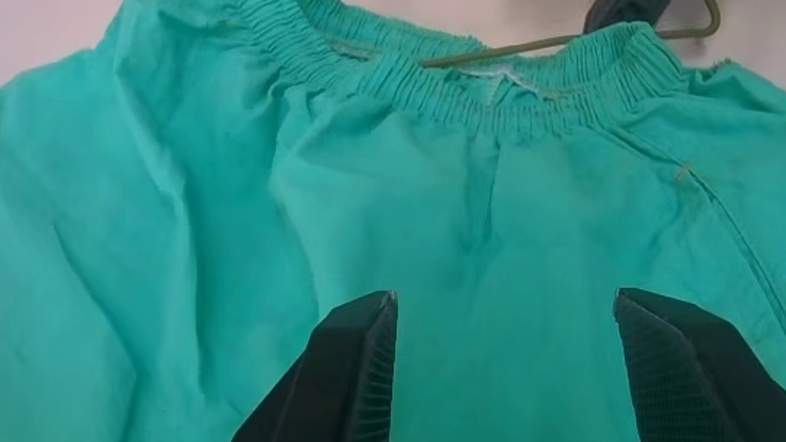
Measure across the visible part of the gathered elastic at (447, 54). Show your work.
True size: about 18.2 cm
Edge pixels: (244, 17), (664, 95)
Size in pixels = sqrt((664 - 244)^2 + (95 - 17)^2) = 427 px
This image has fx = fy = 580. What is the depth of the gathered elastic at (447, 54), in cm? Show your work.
Depth = focal length * true size / size in pixels = 580 * 18.2 / 427 = 24.7 cm
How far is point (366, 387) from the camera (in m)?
0.075
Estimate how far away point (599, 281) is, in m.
0.183
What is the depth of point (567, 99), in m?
0.229
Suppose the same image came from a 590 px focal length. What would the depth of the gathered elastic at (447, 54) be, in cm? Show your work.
Depth = focal length * true size / size in pixels = 590 * 18.2 / 427 = 25.1 cm
